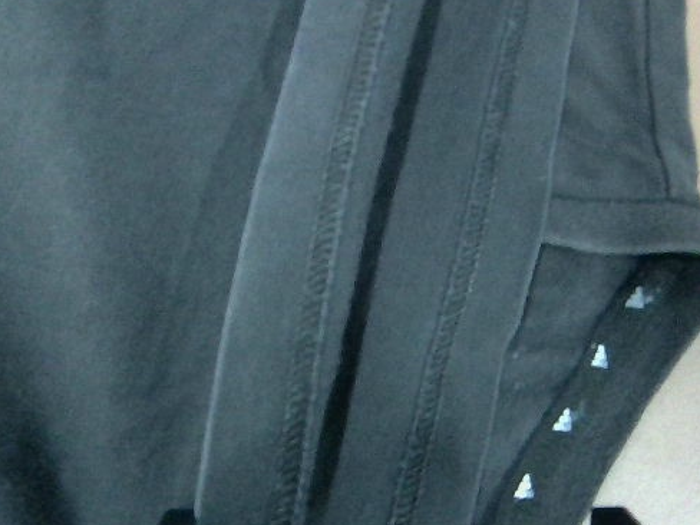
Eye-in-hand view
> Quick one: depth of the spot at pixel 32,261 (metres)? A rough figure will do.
0.17 m, roughly.
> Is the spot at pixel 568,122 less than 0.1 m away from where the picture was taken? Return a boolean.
False
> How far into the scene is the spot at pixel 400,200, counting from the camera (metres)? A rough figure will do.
Estimated at 0.18 m.
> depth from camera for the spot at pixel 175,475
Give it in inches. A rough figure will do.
I'd say 7 in.
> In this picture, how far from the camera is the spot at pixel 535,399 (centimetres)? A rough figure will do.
About 18 cm.
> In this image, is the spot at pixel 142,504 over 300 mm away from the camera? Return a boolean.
False
